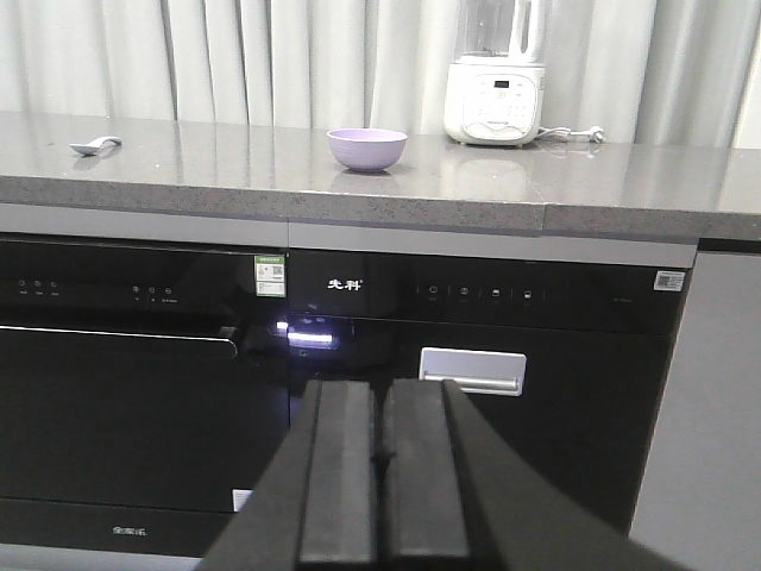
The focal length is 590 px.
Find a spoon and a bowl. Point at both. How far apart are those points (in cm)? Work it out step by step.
Spoon: pixel (93, 146), depth ≈ 98.8 cm
Bowl: pixel (366, 149), depth ≈ 92.0 cm
Offset across the image ≈ 45.7 cm
Depth offset = 98.8 - 92.0 = 6.8 cm
Distance = √(offset across the image² + depth offset²) = √(45.7² + 6.8²) = 46.2 cm
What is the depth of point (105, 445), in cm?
100.2
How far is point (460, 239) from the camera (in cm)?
85.2
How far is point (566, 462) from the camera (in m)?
0.971
